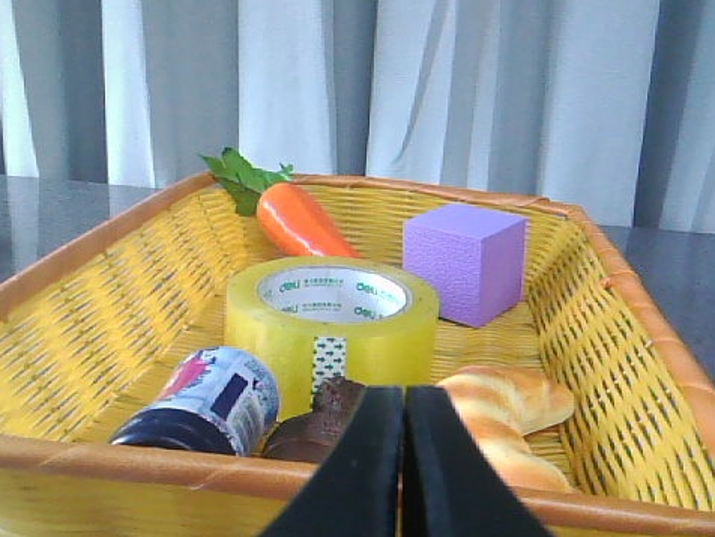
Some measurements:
The distance separating the tape at 329,324 and the yellow basket at 48,345 is roughly 121 millimeters.
The distance from the surface at 262,188 to the surface at 669,179 is 434 millimeters.
In this photo, of the surface at 669,179 and the tape at 329,324, the one closer to the camera is the tape at 329,324.
The distance from the camera to the yellow basket at 48,345 comes out to 332 millimeters.
